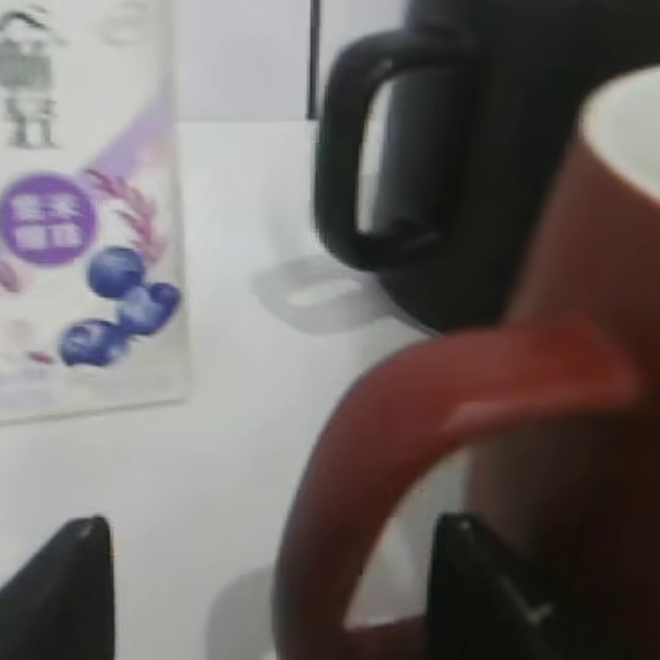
Relative to the gripper's fingertips, the red handle @ <449, 392> is positioned 2 centimetres right, 4 centimetres up and 1 centimetre back.
Distance from the fingertips to the black mug @ <522, 26>: 13 centimetres.
